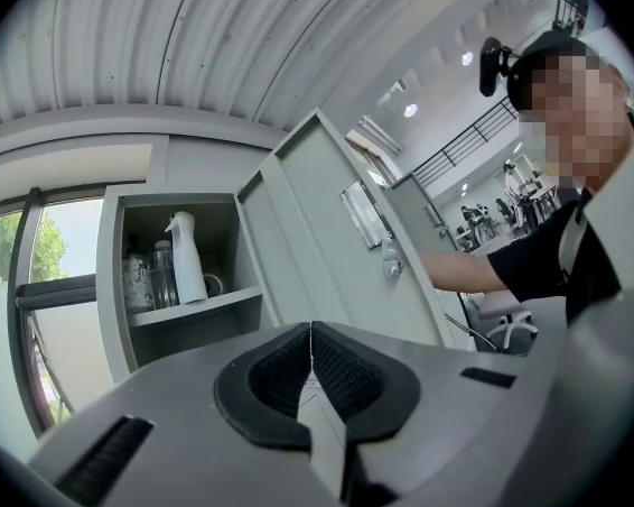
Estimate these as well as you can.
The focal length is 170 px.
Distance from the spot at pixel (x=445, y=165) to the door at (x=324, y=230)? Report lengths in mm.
Estimated: 6787 mm.
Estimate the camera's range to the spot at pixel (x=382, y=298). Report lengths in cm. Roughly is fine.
The spot at pixel (x=382, y=298) sits about 22 cm away.
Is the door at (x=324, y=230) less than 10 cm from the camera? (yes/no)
no
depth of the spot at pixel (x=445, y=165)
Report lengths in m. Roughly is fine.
I'd say 4.54 m.
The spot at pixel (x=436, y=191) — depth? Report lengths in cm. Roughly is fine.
Its depth is about 506 cm.
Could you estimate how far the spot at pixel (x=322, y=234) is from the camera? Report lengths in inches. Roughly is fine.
Roughly 10 in from the viewpoint.
